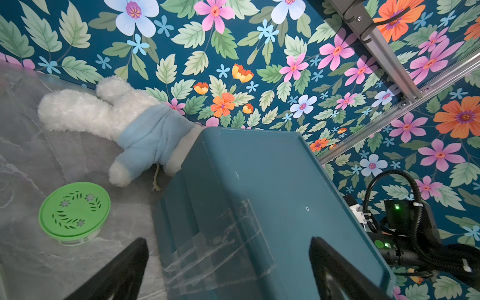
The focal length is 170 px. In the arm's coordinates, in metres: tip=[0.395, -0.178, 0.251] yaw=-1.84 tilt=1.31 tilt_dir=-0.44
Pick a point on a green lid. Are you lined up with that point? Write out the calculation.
Green lid: pixel (75, 207)
Going straight down, the gripper lands at: (219, 253)
Offset right in the picture ≈ -0.119 m
Offset up in the picture ≈ 0.071 m
Picture right, in the arm's axes = (cos(yaw), sin(yaw)) = (cos(-1.84), sin(-1.84)) = (-0.266, -0.964)
Picture up, in the arm's axes = (-sin(yaw), cos(yaw)) = (0.964, -0.266)
Move = offset right × picture right + offset up × picture up = -0.119 × (-0.266, -0.964) + 0.071 × (0.964, -0.266) = (0.100, 0.096) m
New position = tip + move = (0.395, -0.178) + (0.100, 0.096) = (0.495, -0.082) m
Length of the move = √(0.100² + 0.096²) = 0.139 m
Lined up (within 0.02 m)? 0.139 ≥ 0.02, so no
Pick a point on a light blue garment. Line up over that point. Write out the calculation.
Light blue garment: pixel (149, 140)
Going straight down, the gripper lands at: (219, 253)
Offset right in the picture ≈ -0.076 m
Offset up in the picture ≈ 0.189 m
Picture right, in the arm's axes = (cos(yaw), sin(yaw)) = (cos(-1.84), sin(-1.84)) = (-0.266, -0.964)
Picture up, in the arm's axes = (-sin(yaw), cos(yaw)) = (0.964, -0.266)
Move = offset right × picture right + offset up × picture up = -0.076 × (-0.266, -0.964) + 0.189 × (0.964, -0.266) = (0.202, 0.023) m
New position = tip + move = (0.395, -0.178) + (0.202, 0.023) = (0.597, -0.155) m
Length of the move = √(0.202² + 0.023²) = 0.203 m
Lined up before the move (within 0.02 m)? 0.203 ≥ 0.02, so no
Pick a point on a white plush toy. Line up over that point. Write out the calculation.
White plush toy: pixel (127, 117)
Going straight down, the gripper lands at: (219, 253)
Offset right in the picture ≈ -0.121 m
Offset up in the picture ≈ 0.213 m
Picture right, in the arm's axes = (cos(yaw), sin(yaw)) = (cos(-1.84), sin(-1.84)) = (-0.266, -0.964)
Picture up, in the arm's axes = (-sin(yaw), cos(yaw)) = (0.964, -0.266)
Move = offset right × picture right + offset up × picture up = -0.121 × (-0.266, -0.964) + 0.213 × (0.964, -0.266) = (0.238, 0.060) m
New position = tip + move = (0.395, -0.178) + (0.238, 0.060) = (0.633, -0.118) m
Length of the move = √(0.238² + 0.060²) = 0.245 m
Lined up before the move (within 0.02 m)? 0.245 ≥ 0.02, so no
